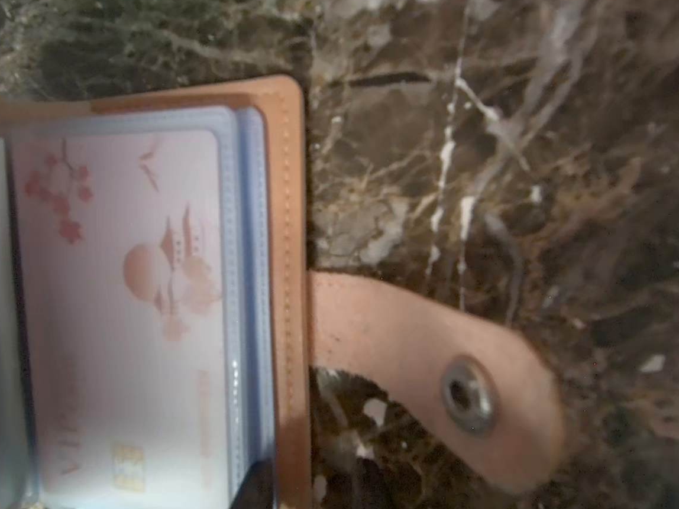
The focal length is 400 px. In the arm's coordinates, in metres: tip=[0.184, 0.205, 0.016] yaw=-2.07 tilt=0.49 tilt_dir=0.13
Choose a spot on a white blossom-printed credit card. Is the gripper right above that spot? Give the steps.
White blossom-printed credit card: at (138, 191)
Going straight down, the gripper lands at: (308, 476)
Gap right in the picture: about -0.036 m
Gap up in the picture: about 0.064 m
Picture right, in the arm's axes = (cos(yaw), sin(yaw)) = (cos(-2.07), sin(-2.07)) = (-0.479, -0.878)
Picture up, in the arm's axes = (-sin(yaw), cos(yaw)) = (0.878, -0.479)
Move = gap right * picture right + gap up * picture up = -0.036 * (-0.479, -0.878) + 0.064 * (0.878, -0.479) = (0.073, 0.001) m
Goal = tip + move = (0.184, 0.205) + (0.073, 0.001) = (0.257, 0.206) m
Length of the move = sqrt(0.073^2 + 0.001^2) = 0.073 m
Lined up (within 0.02 m)? 0.073 >= 0.02, so no
